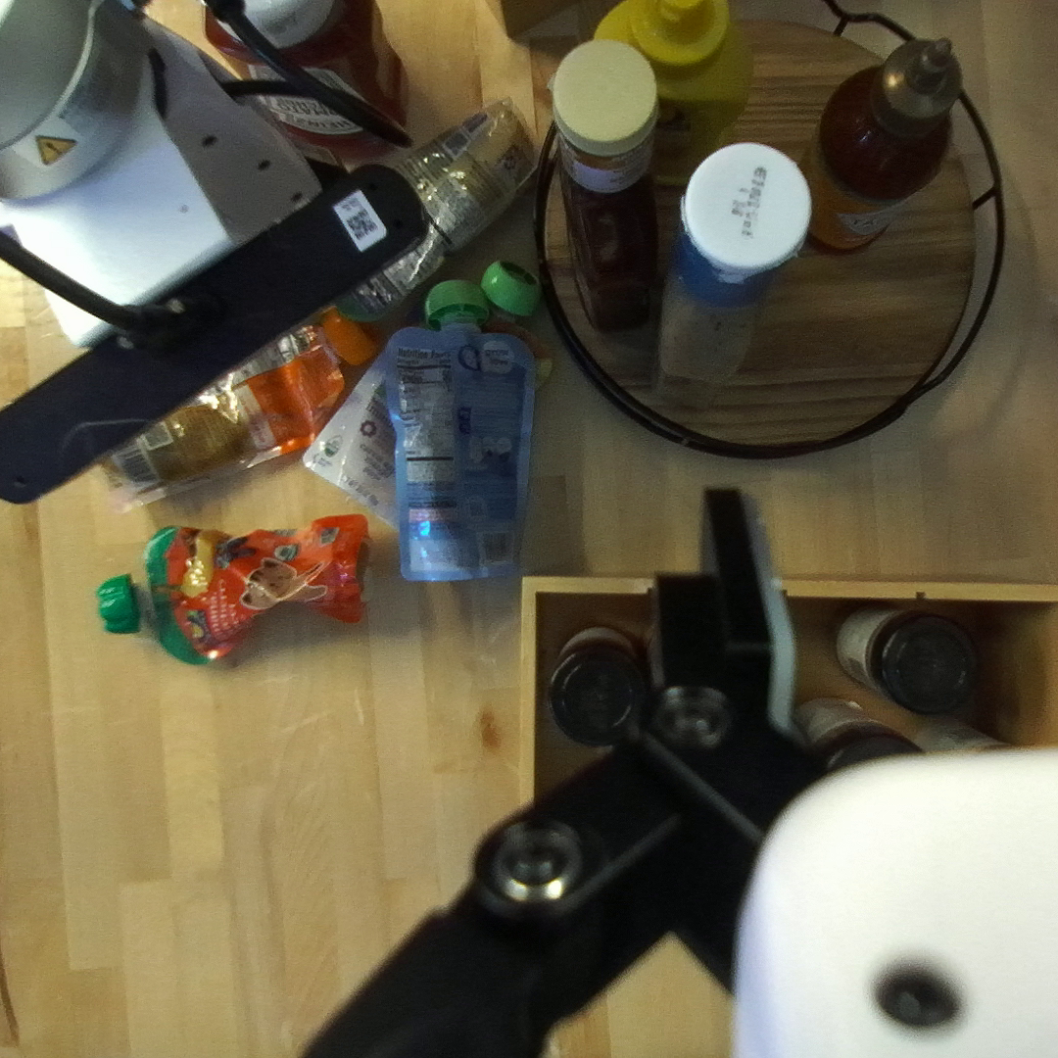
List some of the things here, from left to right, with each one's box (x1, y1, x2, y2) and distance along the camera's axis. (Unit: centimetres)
- red food pouch: [99, 515, 367, 664], 52.1 cm
- blue food pouch: [383, 281, 535, 581], 52.3 cm
- round wooden tray: [539, 21, 991, 457], 54.1 cm
- spice jar: [548, 626, 649, 747], 43.9 cm
- yellow mustard bottle: [595, 0, 752, 186], 40.3 cm
- clear bottle white cap: [681, 142, 811, 275], 33.4 cm
- spice jar: [793, 697, 919, 770], 46.1 cm
- brown sauce bottle: [804, 39, 960, 252], 41.1 cm
- spice jar: [836, 605, 980, 714], 44.7 cm
- spice jar: [908, 715, 1008, 752], 48.6 cm

